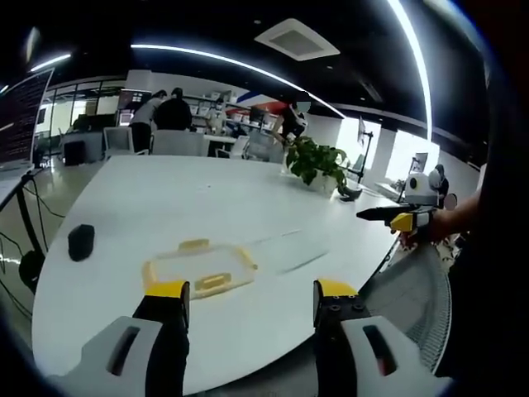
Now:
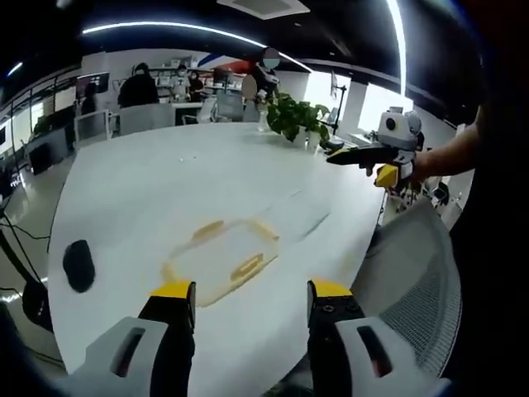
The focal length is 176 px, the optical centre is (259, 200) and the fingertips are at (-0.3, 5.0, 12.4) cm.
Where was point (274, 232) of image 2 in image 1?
[253, 261]
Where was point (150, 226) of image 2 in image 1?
[149, 232]
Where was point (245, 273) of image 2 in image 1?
[210, 287]
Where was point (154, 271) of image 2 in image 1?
[137, 265]
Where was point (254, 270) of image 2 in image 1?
[220, 288]
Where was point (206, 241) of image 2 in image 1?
[189, 255]
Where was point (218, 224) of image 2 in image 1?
[203, 242]
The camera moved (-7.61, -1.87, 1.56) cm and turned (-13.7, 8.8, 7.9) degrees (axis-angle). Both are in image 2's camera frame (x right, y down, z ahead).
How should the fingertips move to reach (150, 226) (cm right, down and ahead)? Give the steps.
Same point in image 1: (149, 232)
Lens distortion: too large to triangulate
Depth ≈ 28.2 cm
Right of the camera ≈ -20.3 cm
Down from the camera ≈ 4.8 cm
From the fingertips = (right, down, depth) − fingertips = (-20.3, 4.8, 28.2) − (-0.3, 5.0, 12.4) = (-20.0, -0.2, 15.8) cm
Between the fingers? no
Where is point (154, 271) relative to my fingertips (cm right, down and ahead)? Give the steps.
Same point in image 1: (137, 265)
Lens distortion: too large to triangulate
Depth ≈ 21.0 cm
Right of the camera ≈ -15.5 cm
Down from the camera ≈ 10.5 cm
From the fingertips = (right, down, depth) − fingertips = (-15.5, 10.5, 21.0) − (-0.3, 5.0, 12.4) = (-15.2, 5.5, 8.6) cm
Between the fingers? no
